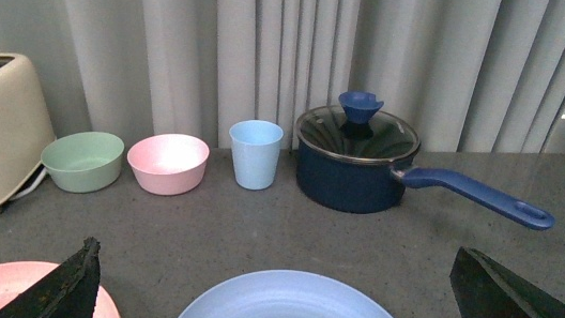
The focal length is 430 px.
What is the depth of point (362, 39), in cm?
65.2
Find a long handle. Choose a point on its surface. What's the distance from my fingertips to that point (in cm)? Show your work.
Where the fingertips would meet: at (271, 259), depth ≈ 10.0 cm
Long handle: at (507, 206), depth ≈ 43.1 cm
Forward = object depth - fingertip depth = 43.1 - 10.0 = 33.1 cm
Right of the fingertips ≈ 26.7 cm
Down from the fingertips ≈ 2.1 cm
Distance = sqrt(forward^2 + right^2 + down^2) = sqrt(33.1^2 + 26.7^2 + 2.1^2) = 42.6 cm
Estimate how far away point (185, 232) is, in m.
0.537
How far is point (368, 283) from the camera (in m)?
0.466
